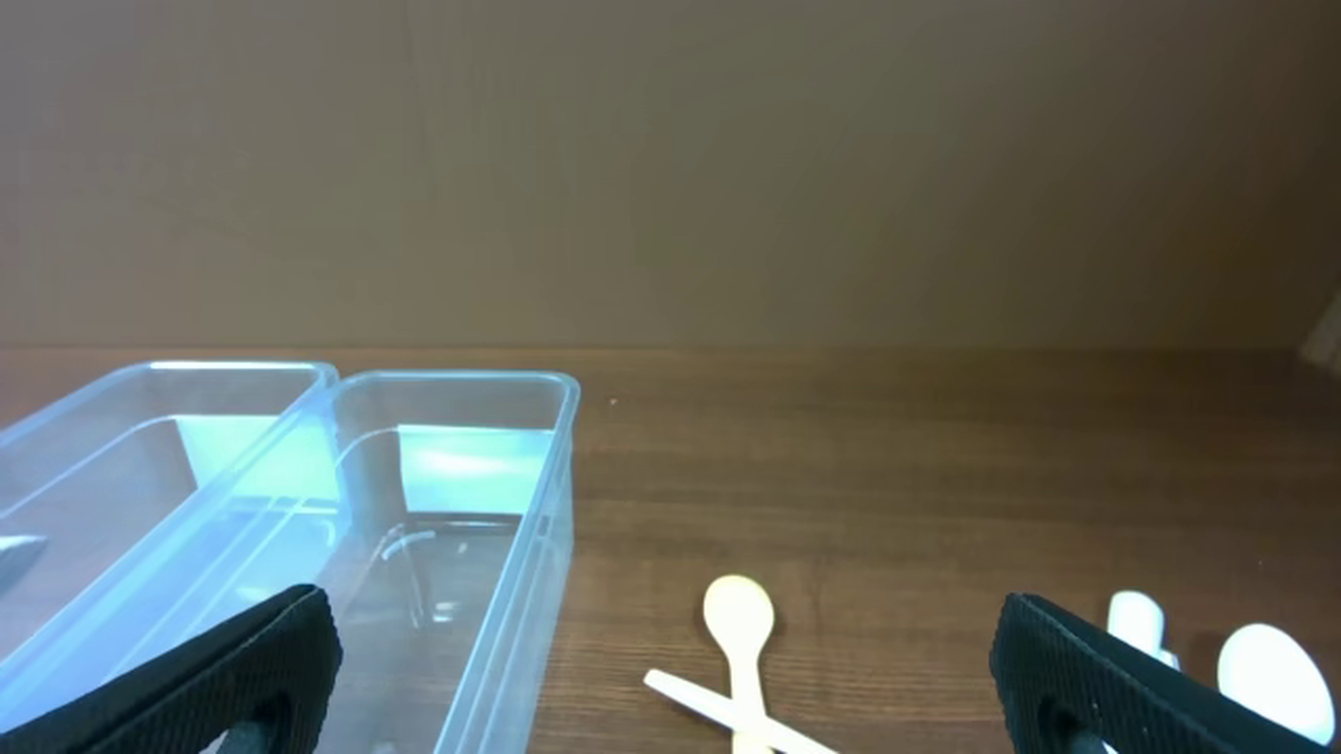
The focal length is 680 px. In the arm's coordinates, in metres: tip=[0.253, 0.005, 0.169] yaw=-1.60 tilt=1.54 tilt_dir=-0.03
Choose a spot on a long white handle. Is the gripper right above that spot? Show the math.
Long white handle: pixel (719, 708)
Going straight down, the gripper lands: below the image
Error right in the image ≈ 0.021 m
Error up in the image ≈ 0.120 m
Image right, in the arm's axes = (cos(yaw), sin(yaw)) = (cos(-1.60), sin(-1.60)) = (-0.029, -1.000)
Image up, in the arm's axes = (-sin(yaw), cos(yaw)) = (1.000, -0.029)
Move = error right × image right + error up × image up = 0.021 × (-0.029, -1.000) + 0.120 × (1.000, -0.029) = (0.119, -0.024) m
Target = tip + move = (0.253, 0.005) + (0.119, -0.024) = (0.372, -0.019) m
Length of the move = √(0.119² + (-0.024)²) = 0.121 m
Lined up (within 0.02 m)? 0.121 ≥ 0.02, so no
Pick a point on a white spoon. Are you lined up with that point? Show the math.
White spoon: pixel (738, 608)
Going straight down, the gripper lands: below the image
Error right in the image ≈ 0.034 m
Error up in the image ≈ 0.184 m
Image right, in the arm's axes = (cos(yaw), sin(yaw)) = (cos(-1.60), sin(-1.60)) = (-0.029, -1.000)
Image up, in the arm's axes = (-sin(yaw), cos(yaw)) = (1.000, -0.029)
Move = error right × image right + error up × image up = 0.034 × (-0.029, -1.000) + 0.184 × (1.000, -0.029) = (0.183, -0.039) m
Target = tip + move = (0.253, 0.005) + (0.183, -0.039) = (0.436, -0.034) m
Length of the move = √(0.183² + (-0.039)²) = 0.187 m
Lined up (within 0.02 m)? 0.187 ≥ 0.02, so no
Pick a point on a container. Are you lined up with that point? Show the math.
Container: pixel (392, 503)
Going straight down, the gripper lands: below the image
Error right in the image ≈ -0.162 m
Error up in the image ≈ 0.253 m
Image right, in the arm's axes = (cos(yaw), sin(yaw)) = (cos(-1.60), sin(-1.60)) = (-0.029, -1.000)
Image up, in the arm's axes = (-sin(yaw), cos(yaw)) = (1.000, -0.029)
Move = error right × image right + error up × image up = -0.162 × (-0.029, -1.000) + 0.253 × (1.000, -0.029) = (0.258, 0.155) m
Target = tip + move = (0.253, 0.005) + (0.258, 0.155) = (0.511, 0.160) m
Length of the move = √(0.258² + 0.155²) = 0.301 m
Lined up (within 0.02 m)? 0.301 ≥ 0.02, so no
